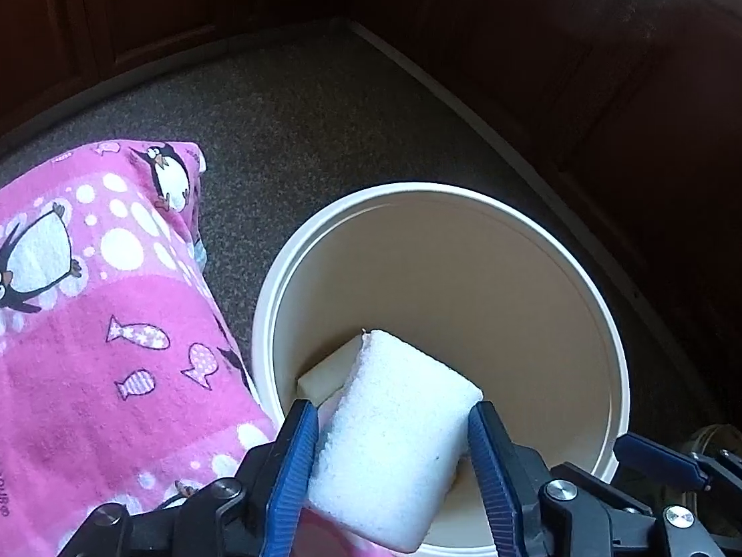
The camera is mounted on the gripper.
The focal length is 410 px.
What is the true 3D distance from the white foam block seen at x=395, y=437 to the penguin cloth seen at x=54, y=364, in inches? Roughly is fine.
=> 5
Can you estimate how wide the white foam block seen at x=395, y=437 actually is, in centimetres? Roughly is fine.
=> 4
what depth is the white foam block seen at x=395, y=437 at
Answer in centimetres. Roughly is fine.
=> 11
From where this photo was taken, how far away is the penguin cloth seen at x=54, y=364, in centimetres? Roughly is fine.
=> 11
